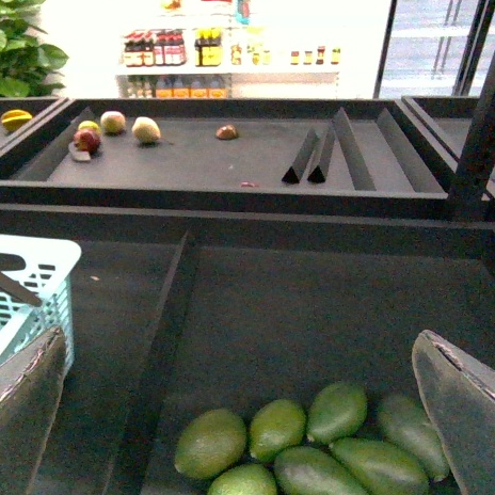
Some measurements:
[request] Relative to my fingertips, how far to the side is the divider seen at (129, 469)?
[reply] Approximately 9.0 centimeters to the left.
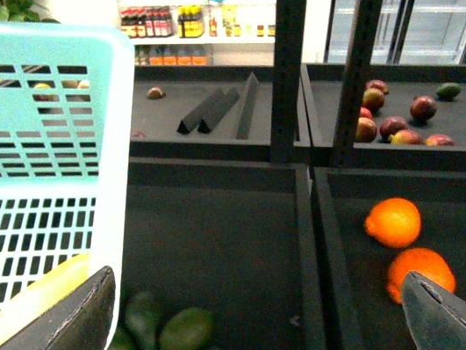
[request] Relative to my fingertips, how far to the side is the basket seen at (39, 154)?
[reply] Approximately 22.4 centimeters to the left.
